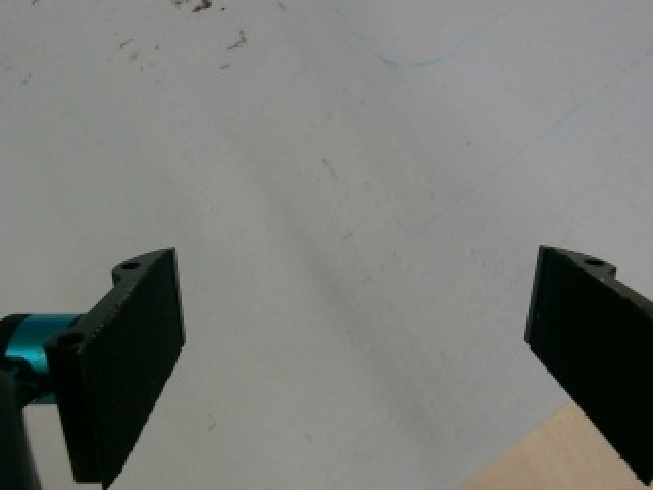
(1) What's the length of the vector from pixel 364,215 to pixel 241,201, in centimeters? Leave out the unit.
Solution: 7.1
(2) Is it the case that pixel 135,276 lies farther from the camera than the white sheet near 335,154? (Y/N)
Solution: N
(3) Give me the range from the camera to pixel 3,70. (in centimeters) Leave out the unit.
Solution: 26.6
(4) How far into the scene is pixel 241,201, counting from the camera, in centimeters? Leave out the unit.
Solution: 25.7
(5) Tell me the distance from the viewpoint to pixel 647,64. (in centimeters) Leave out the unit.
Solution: 26.8
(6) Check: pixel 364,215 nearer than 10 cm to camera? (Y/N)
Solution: N
